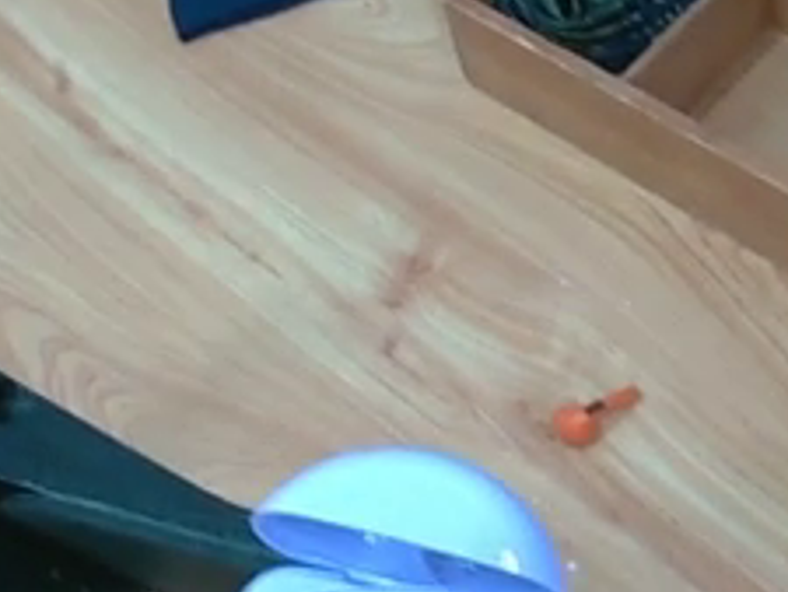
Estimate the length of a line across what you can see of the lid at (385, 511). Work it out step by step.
True size ≈ 4.0 cm
Endpoints: (281, 487), (554, 552)
Apparent size = √((554 - 281)² + (552 - 487)²) = 281 px
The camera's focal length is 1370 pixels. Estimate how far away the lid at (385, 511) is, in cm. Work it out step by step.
Distance from the camera = focal length × true size / apparent size = 1370 × 4.0 / 281 = 19.5 cm
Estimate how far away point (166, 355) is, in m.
0.539
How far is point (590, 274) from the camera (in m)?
0.514
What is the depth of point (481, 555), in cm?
18.8
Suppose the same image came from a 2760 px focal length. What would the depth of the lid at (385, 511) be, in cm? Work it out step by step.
Distance from the camera = focal length × true size / apparent size = 2760 × 4.0 / 281 = 39.3 cm
